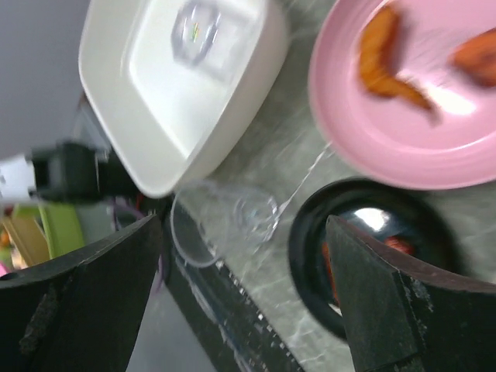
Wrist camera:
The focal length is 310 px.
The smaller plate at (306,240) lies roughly 0.164 m from the fingertips.
